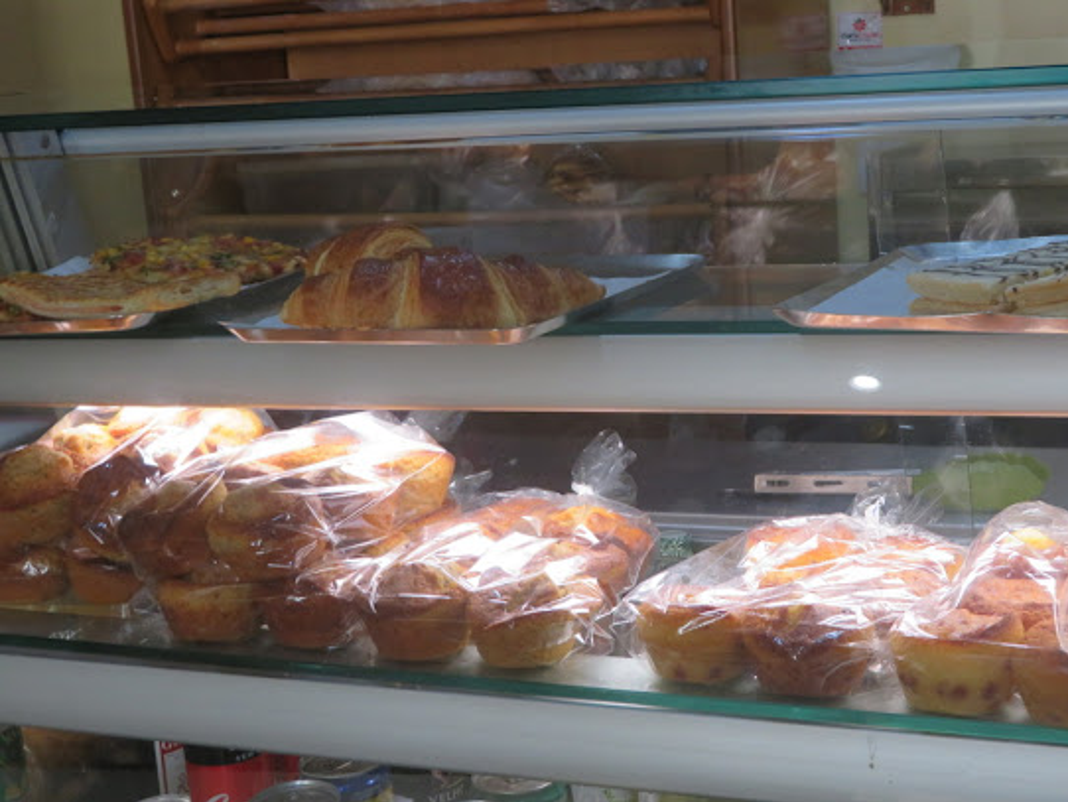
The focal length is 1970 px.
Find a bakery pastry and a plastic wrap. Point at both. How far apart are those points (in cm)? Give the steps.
Bakery pastry: at (438, 292), depth ~ 105.9 cm
Plastic wrap: at (789, 603), depth ~ 108.5 cm
Gap in the image plane ~ 25.5 cm
Depth gap = 108.5 - 105.9 = 2.6 cm
Straight-line distance = sqrt(gap in the image plane**2 + depth gap**2) = sqrt(25.5**2 + 2.6**2) = 25.6 cm
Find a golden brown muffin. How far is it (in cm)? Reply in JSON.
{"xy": [806, 645], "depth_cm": 106.0}
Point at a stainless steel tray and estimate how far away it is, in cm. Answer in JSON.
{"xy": [596, 267], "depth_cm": 119.9}
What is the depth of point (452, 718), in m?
1.105
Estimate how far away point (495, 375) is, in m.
1.076
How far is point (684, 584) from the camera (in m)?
1.130
